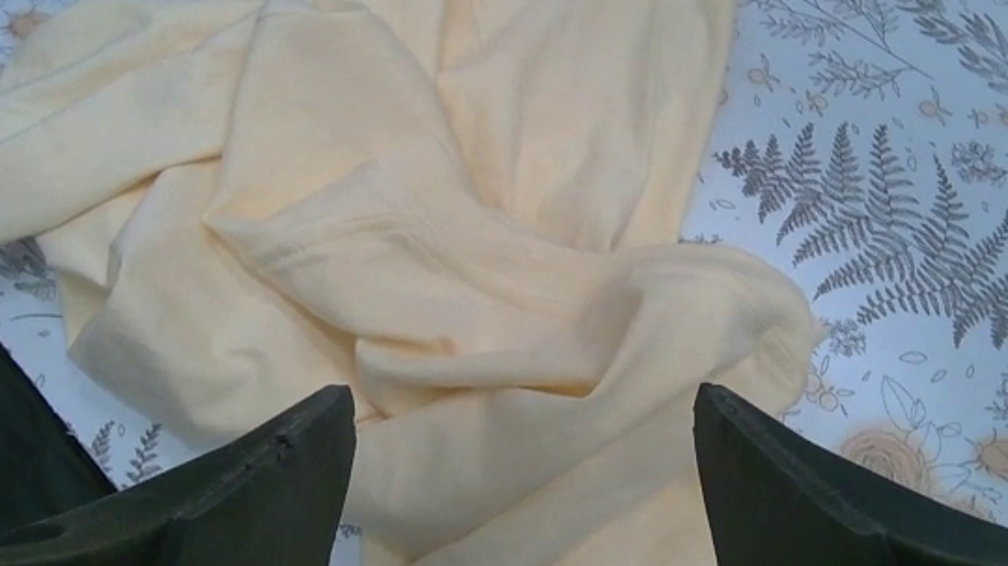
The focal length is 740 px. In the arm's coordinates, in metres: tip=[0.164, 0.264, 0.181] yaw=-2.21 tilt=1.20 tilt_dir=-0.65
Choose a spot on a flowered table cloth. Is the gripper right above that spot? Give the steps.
Flowered table cloth: pixel (910, 155)
Where the gripper would land: (522, 460)
Error right in the picture ~ 0.191 m
Error up in the picture ~ 0.157 m
Picture right, in the arm's axes = (cos(yaw), sin(yaw)) = (cos(-2.21), sin(-2.21)) = (-0.597, -0.803)
Picture up, in the arm's axes = (-sin(yaw), cos(yaw)) = (0.803, -0.597)
Move = error right * picture right + error up * picture up = 0.191 * (-0.597, -0.803) + 0.157 * (0.803, -0.597) = (0.012, -0.247) m
Target = tip + move = (0.164, 0.264) + (0.012, -0.247) = (0.176, 0.017) m
Length of the move = sqrt(0.012**2 + (-0.247)**2) = 0.247 m
Lined up (within 0.02 m)? 0.247 >= 0.02, so no
